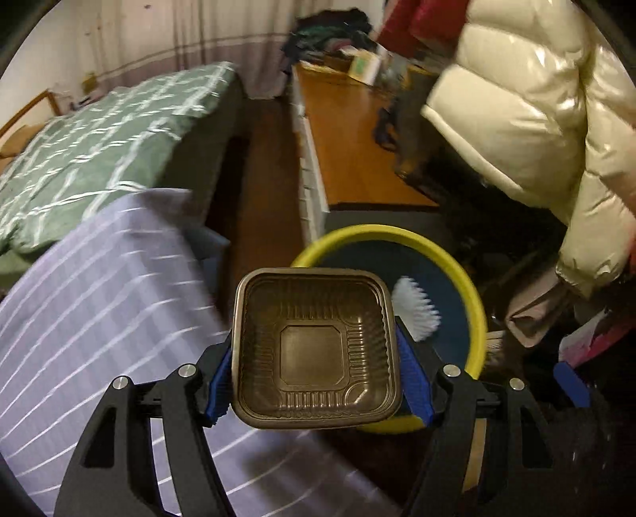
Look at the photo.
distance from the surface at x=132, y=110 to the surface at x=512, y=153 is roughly 146.2 cm
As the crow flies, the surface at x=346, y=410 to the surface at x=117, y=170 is 77.3 cm.
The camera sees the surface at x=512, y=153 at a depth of 18.9 cm.
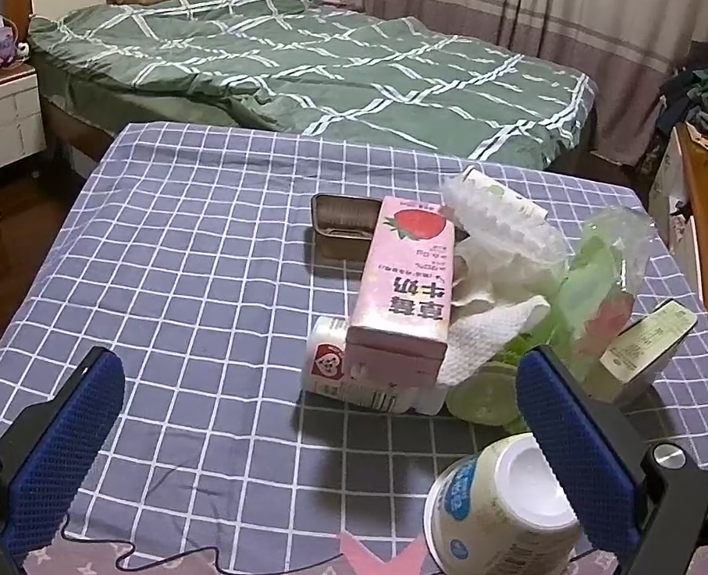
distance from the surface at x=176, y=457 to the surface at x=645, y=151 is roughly 319.4 cm
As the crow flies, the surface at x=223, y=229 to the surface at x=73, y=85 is 145.0 cm.
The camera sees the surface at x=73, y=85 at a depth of 137.5 cm.
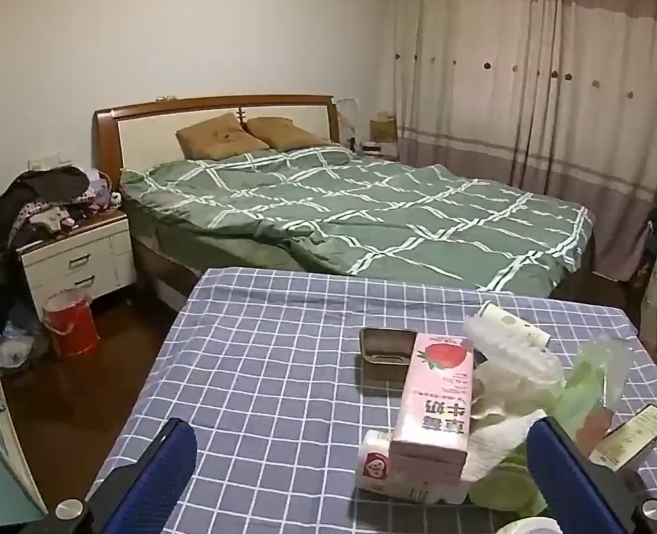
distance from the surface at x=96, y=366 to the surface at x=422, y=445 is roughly 171.0 cm
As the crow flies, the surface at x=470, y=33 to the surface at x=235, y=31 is 188.6 cm.
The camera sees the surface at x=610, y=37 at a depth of 209.5 cm.
